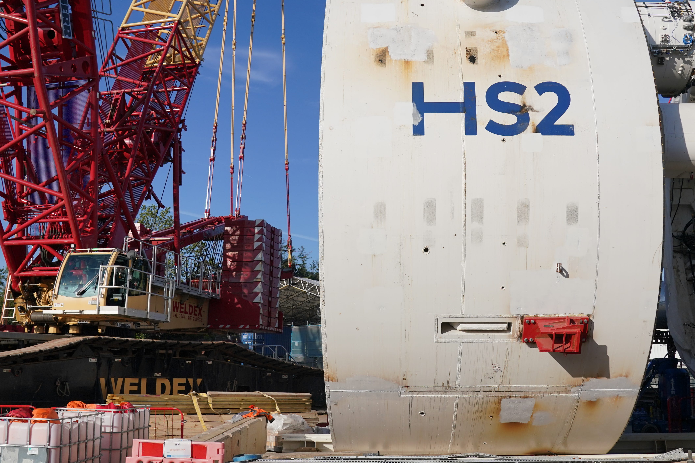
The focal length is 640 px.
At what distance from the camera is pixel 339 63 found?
23.5ft

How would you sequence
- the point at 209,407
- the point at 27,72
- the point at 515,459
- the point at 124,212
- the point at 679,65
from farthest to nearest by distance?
the point at 124,212
the point at 27,72
the point at 209,407
the point at 679,65
the point at 515,459

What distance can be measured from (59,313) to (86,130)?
8.25 metres

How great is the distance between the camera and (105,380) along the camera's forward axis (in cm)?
1555

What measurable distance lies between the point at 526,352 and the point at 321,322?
2.22 metres

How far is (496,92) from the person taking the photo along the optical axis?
274 inches

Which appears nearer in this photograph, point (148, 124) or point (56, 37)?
point (56, 37)

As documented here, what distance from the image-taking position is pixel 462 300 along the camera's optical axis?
677cm

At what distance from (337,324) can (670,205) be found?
9240mm

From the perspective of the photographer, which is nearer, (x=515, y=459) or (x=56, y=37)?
(x=515, y=459)

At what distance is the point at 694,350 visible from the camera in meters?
12.5

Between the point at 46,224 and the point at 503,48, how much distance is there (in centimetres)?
1978

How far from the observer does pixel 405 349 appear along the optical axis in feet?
22.5

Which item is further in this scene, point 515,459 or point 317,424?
point 317,424

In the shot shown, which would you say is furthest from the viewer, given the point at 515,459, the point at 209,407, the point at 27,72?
the point at 27,72

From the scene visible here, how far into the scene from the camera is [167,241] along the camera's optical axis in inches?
1134

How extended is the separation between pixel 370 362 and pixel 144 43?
80.1 ft

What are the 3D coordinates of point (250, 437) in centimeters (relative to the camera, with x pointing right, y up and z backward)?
(-135, -288, -900)

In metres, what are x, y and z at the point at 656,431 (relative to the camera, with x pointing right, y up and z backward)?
(6.14, -3.98, -12.44)

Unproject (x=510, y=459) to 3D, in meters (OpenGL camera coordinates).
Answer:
(1.75, -2.43, -6.75)

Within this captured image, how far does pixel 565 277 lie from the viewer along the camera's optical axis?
671cm

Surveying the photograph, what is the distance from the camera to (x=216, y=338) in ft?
113

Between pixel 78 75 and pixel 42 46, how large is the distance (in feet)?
4.40
